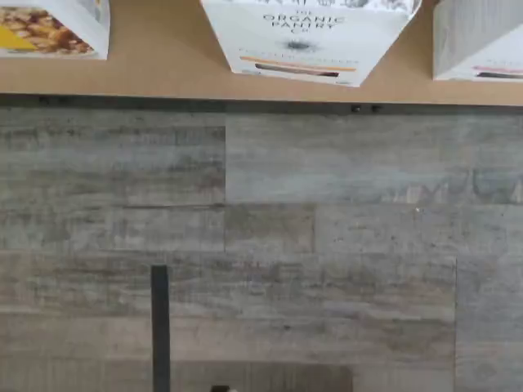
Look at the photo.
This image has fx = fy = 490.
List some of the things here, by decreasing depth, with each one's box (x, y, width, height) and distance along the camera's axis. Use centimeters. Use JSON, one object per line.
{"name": "white cereal box", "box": [434, 0, 89, 82], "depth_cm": 35.1}
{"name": "white cereal box", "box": [202, 0, 220, 87], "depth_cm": 33.2}

